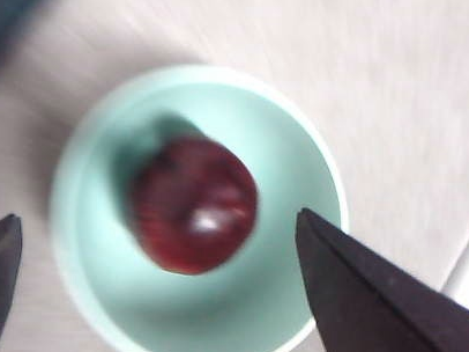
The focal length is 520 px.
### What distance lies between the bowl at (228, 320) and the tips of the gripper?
The bowl at (228, 320) is 13.6 centimetres away.

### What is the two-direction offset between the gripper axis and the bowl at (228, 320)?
Shift 2.9 centimetres right and 10.4 centimetres down.

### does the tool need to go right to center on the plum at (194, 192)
Yes.

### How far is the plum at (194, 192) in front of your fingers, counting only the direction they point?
7.8 centimetres ahead.

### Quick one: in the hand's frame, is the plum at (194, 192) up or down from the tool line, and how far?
Go 3.7 centimetres down.

